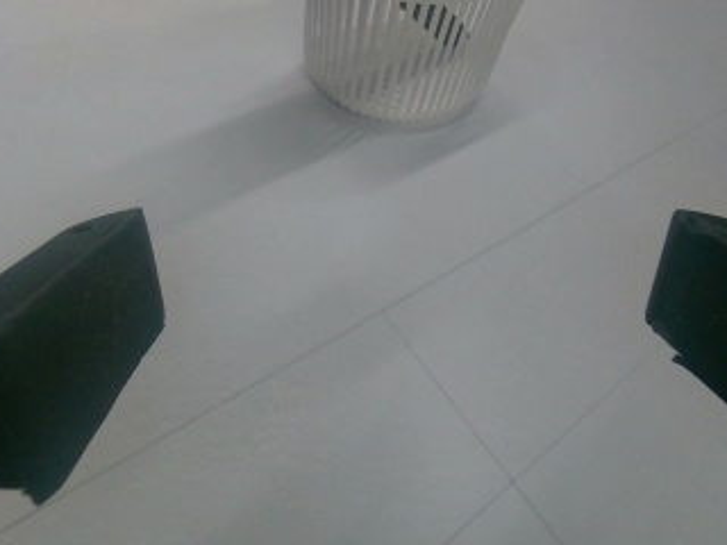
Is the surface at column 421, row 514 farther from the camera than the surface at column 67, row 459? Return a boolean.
true
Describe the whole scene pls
The camera looks down at a pale, mostly empty surface crossed by a few thin straight lines, with two dark gripper fingers spread open at the left and right edges. A white slatted basket sits at the top, partly out of frame, and casts soft shadows on the surface. The lighting is dim and the image is a bit hazy.
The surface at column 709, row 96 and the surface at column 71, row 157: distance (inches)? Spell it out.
eighteen inches
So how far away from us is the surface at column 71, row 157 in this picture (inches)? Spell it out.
ten inches
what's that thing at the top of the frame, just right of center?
It's a white slatted plastic basket, cut off by the top edge of the image.
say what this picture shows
A wrist camera view of a pale surface with thin lines on it, a white slatted basket at the top and dark gripper fingers at the left and right edges.
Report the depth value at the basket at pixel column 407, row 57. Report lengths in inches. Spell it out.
ten inches
